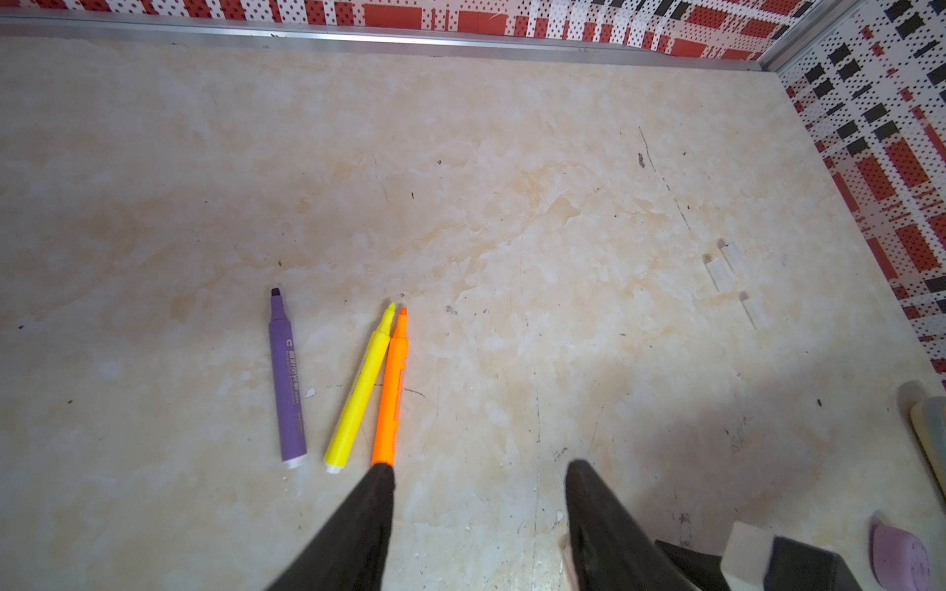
Question: In the approach direction, what's the distance between the fingertips and the purple pen at (281,329)?
Answer: I'd say 146 millimeters.

Question: Measure the gap from the fingertips to the bright orange plastic felt pen at (389,417).
Answer: The fingertips are 172 millimeters from the bright orange plastic felt pen at (389,417).

Question: I need the approach-axis distance from the fingertips to the yellow pen at (350,421).
Answer: Still 113 millimeters.

Question: My fingers vs the yellow pen at (350,421): how far apart, left to right?
Answer: Looks like 93 millimeters to the left.

